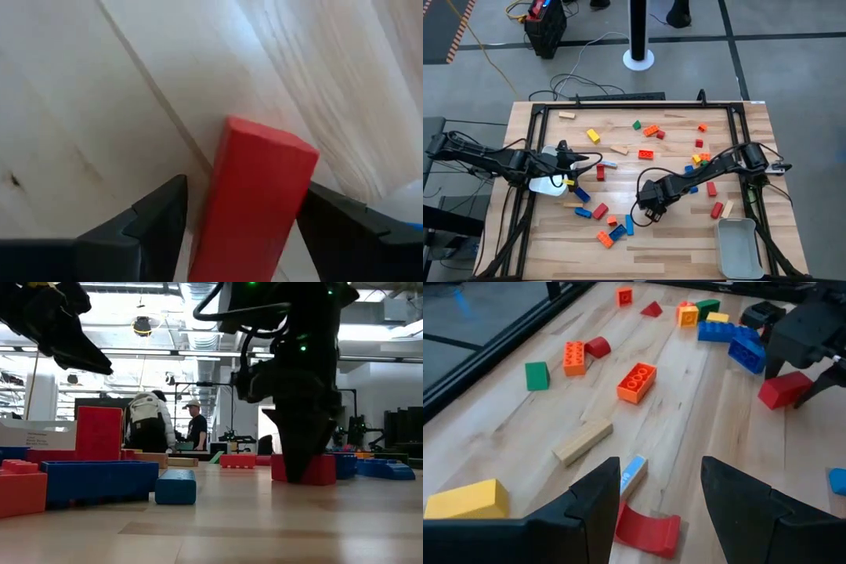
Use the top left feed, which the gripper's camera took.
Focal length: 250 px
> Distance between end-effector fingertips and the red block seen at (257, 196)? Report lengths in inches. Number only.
1.2
